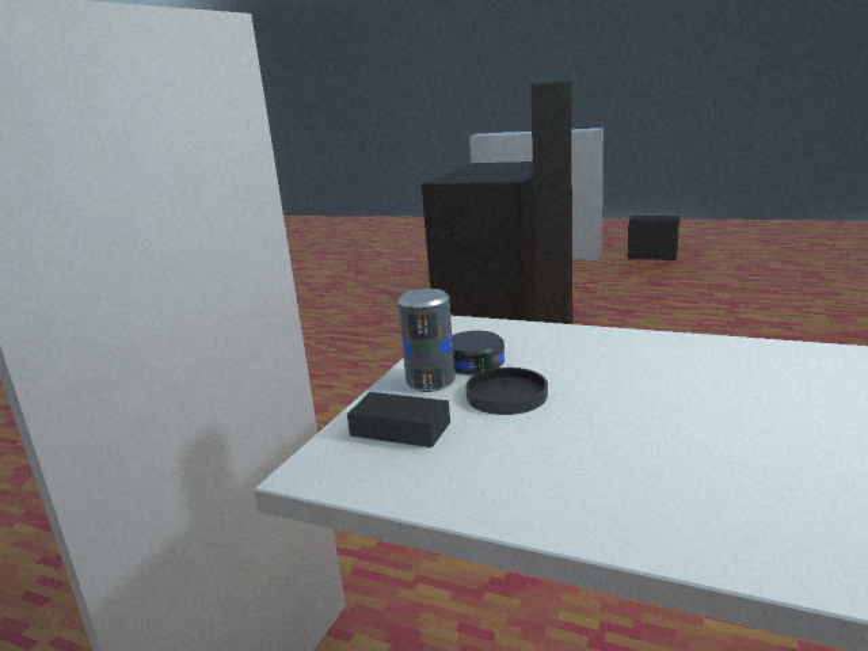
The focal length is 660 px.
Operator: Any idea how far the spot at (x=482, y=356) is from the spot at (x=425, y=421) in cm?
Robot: 19 cm.
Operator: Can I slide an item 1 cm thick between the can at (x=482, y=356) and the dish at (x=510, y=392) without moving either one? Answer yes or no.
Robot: Yes.
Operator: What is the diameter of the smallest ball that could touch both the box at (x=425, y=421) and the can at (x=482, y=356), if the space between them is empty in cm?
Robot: 13 cm.
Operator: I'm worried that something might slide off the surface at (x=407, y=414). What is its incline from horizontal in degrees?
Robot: 2 degrees.
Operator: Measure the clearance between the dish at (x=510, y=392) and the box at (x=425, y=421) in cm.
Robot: 4 cm.
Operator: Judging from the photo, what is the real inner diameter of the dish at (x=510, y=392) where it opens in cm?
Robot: 9 cm.
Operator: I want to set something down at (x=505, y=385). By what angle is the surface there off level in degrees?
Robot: 0 degrees.
